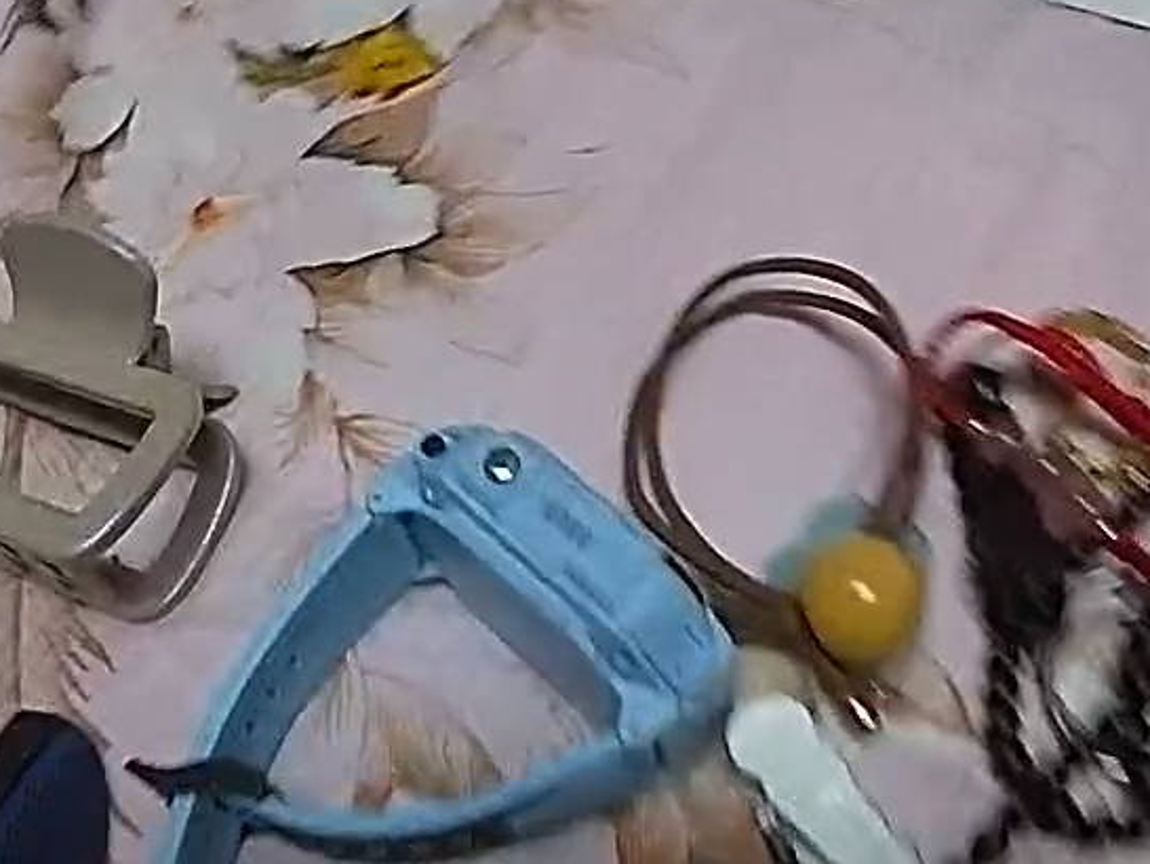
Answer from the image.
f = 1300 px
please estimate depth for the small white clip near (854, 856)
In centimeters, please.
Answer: Approximately 16.3 cm.
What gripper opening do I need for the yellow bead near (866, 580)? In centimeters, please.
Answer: It measures about 1.8 cm.
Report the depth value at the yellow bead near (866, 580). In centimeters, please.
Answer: Close to 18.0 cm.
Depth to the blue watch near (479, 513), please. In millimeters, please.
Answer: 170 mm from the camera.
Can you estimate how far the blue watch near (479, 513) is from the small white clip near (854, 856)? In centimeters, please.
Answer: About 6.8 cm apart.
